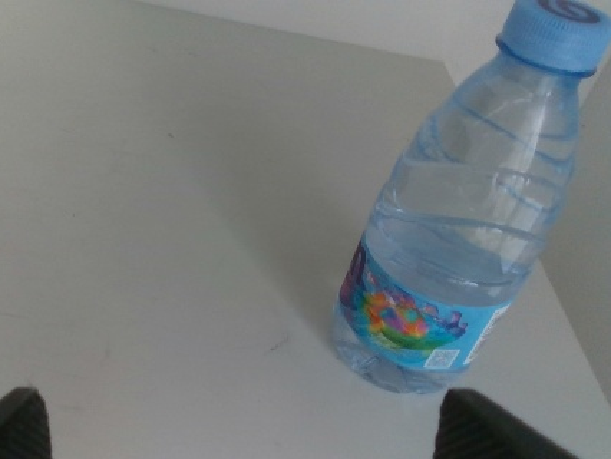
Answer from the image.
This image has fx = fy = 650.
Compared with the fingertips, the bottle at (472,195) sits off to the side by 84 millimeters to the right.
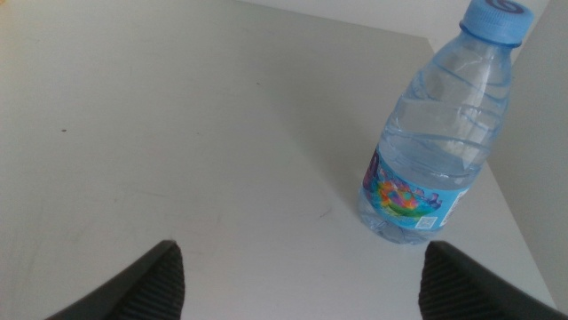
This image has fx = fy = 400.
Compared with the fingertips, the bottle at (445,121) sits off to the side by 84 millimeters to the right.
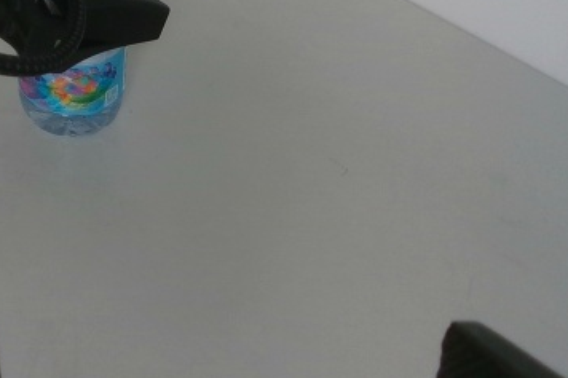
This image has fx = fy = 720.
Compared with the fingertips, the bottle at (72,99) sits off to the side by 74 millimeters to the left.
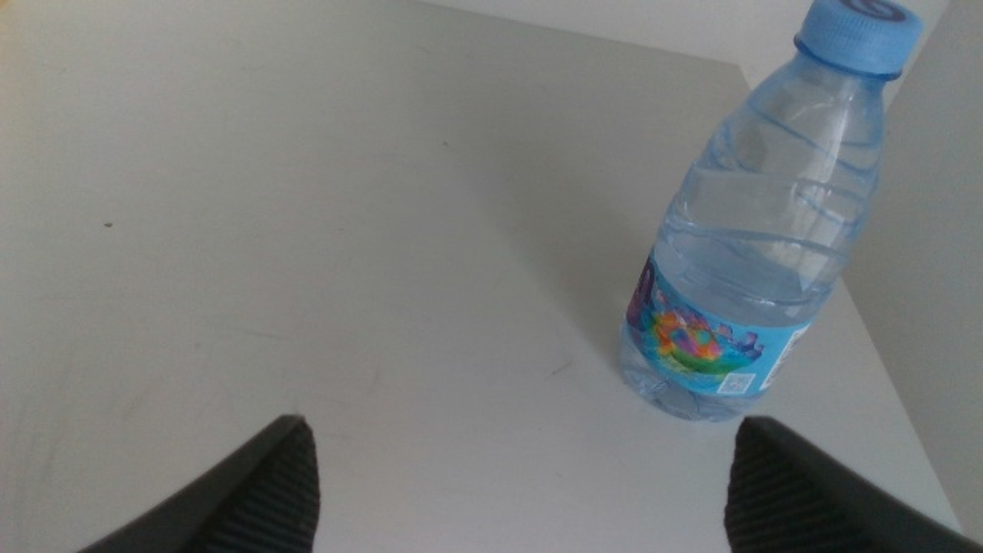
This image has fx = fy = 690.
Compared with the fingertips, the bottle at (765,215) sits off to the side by 83 millimeters to the right.
